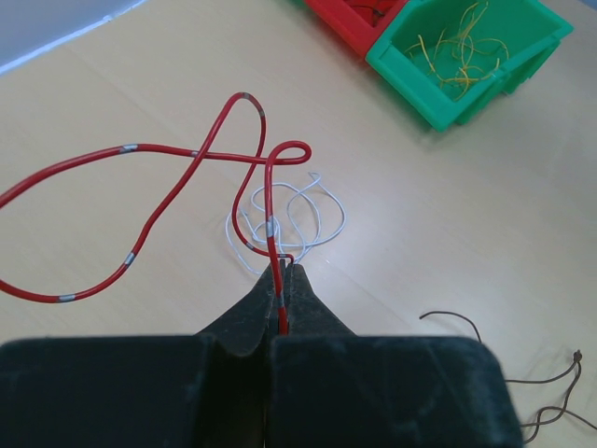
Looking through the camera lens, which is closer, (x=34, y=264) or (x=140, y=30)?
(x=34, y=264)

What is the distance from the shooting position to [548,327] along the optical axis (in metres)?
0.320

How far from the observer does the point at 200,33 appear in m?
0.418

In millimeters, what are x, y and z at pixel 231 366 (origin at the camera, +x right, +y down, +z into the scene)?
(-8, 16, 43)

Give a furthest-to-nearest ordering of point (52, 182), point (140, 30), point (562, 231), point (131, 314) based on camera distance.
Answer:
1. point (140, 30)
2. point (562, 231)
3. point (52, 182)
4. point (131, 314)

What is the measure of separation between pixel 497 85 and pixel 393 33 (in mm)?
117

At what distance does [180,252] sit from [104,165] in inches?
4.44

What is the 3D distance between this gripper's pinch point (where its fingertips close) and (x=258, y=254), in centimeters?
16.8

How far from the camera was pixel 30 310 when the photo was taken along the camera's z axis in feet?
0.895

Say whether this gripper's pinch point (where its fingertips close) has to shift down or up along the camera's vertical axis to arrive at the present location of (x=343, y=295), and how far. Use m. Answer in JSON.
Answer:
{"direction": "down", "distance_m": 0.040}

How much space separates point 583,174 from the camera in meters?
0.401

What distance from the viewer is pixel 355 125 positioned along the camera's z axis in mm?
389

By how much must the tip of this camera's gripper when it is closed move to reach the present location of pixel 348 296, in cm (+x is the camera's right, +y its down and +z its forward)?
(4.6, 4.1, 16.0)

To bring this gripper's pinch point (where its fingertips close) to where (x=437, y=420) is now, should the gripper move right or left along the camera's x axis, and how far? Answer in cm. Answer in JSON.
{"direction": "right", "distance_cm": 1.7}

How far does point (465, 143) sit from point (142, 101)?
345mm

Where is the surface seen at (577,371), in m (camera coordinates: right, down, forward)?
(0.235, 0.121, 0.307)

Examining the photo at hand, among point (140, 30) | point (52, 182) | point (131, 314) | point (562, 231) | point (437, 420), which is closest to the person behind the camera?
point (437, 420)

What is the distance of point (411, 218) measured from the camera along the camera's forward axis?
1.146ft

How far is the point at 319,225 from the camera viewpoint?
0.332 meters

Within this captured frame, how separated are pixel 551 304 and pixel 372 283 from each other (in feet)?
0.553

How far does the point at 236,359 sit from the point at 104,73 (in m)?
0.427

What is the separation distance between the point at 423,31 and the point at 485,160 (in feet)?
0.530

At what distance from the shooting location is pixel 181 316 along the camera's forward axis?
0.285 metres

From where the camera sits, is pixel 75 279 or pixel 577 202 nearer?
pixel 75 279

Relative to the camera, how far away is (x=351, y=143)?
37.9cm

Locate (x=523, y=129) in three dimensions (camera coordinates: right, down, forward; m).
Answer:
(0.258, -0.116, 0.419)

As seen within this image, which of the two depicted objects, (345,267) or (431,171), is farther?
(431,171)
